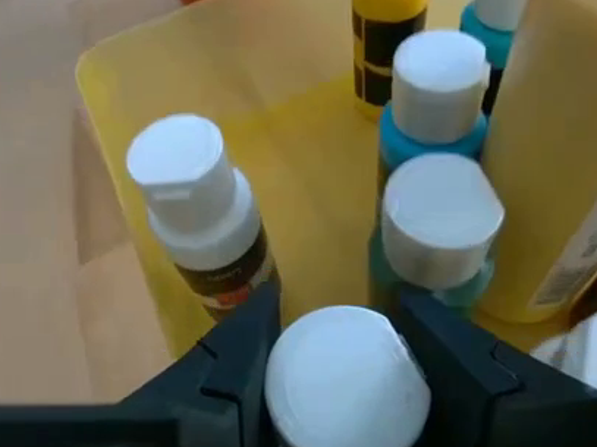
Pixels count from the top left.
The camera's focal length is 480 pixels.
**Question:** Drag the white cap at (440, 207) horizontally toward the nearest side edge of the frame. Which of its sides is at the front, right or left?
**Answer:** Right

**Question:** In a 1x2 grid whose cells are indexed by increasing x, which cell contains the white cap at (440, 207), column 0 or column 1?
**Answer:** Column 1

